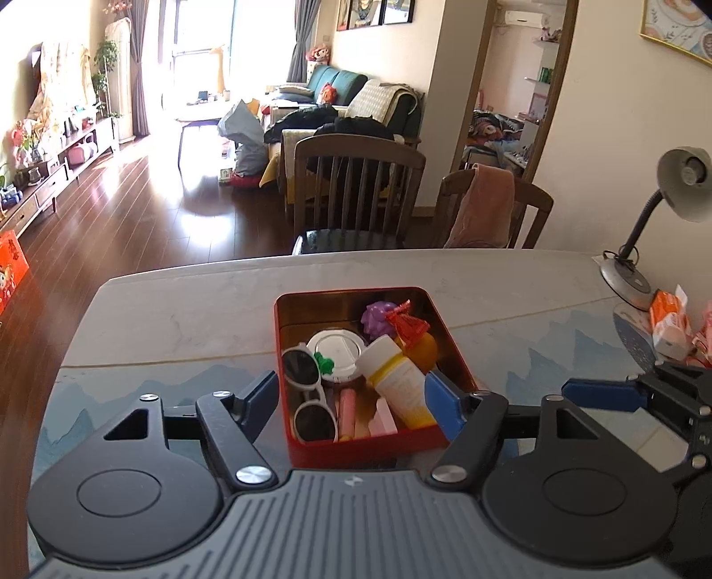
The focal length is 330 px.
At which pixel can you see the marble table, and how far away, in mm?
(177, 321), 393 mm

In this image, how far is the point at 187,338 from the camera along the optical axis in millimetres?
375

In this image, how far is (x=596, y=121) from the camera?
0.753 metres

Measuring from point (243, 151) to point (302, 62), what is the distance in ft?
8.497

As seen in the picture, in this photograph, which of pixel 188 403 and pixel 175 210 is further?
pixel 175 210

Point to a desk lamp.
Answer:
(678, 194)

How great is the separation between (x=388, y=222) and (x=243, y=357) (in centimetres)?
96.4

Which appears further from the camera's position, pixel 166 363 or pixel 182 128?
pixel 182 128

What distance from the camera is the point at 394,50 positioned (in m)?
1.961

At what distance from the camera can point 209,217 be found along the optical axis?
2053 mm

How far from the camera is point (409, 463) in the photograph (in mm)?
296

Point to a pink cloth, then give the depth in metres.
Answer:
(485, 204), 0.965 metres

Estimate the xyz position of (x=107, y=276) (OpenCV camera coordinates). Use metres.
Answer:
(-1.373, -0.113, 1.494)

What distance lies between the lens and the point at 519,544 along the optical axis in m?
0.038

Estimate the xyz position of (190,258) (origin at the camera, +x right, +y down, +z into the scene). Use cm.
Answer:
(-90.5, -21.2, 169.9)

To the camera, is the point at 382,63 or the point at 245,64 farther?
the point at 245,64

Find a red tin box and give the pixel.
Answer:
(369, 450)

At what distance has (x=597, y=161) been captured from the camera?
79.5cm

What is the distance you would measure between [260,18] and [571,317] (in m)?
4.779

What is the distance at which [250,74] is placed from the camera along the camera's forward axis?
3616 mm

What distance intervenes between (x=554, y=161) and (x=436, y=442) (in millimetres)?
1136

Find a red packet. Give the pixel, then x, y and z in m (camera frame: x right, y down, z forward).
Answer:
(407,324), at (0.056, 0.028, 0.337)

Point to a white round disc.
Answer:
(336, 350)
